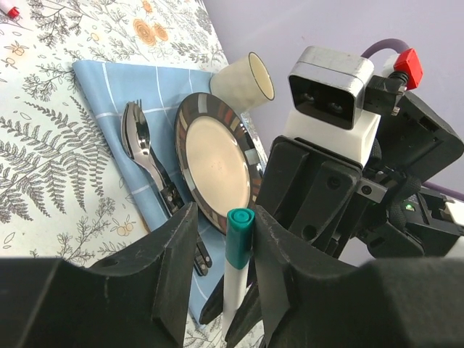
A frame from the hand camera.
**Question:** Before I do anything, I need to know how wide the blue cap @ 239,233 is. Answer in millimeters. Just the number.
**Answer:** 12

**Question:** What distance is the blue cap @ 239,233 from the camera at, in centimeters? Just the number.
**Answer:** 13

